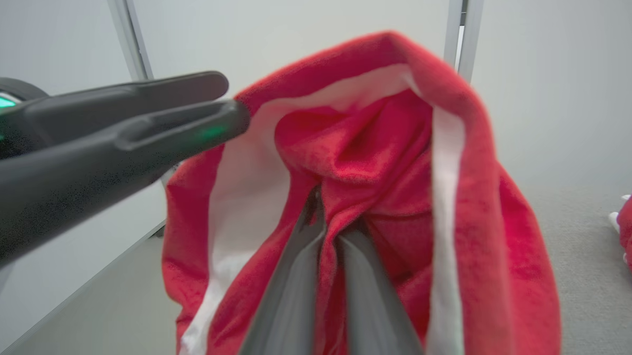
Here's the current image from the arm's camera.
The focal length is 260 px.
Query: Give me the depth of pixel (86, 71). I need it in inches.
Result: 26.3 in.
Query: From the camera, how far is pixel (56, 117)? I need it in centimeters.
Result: 9.8 cm.
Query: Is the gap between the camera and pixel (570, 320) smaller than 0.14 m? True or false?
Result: False.
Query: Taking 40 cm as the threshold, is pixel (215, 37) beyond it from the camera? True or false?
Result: True.
